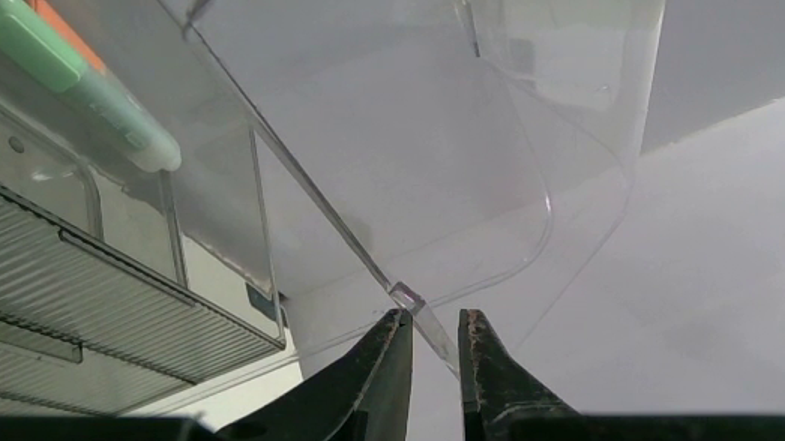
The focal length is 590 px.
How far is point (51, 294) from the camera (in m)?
0.209
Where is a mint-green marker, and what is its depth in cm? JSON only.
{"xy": [18, 32], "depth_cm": 25.8}
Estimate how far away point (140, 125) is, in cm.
33.1
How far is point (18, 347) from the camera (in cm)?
22.7
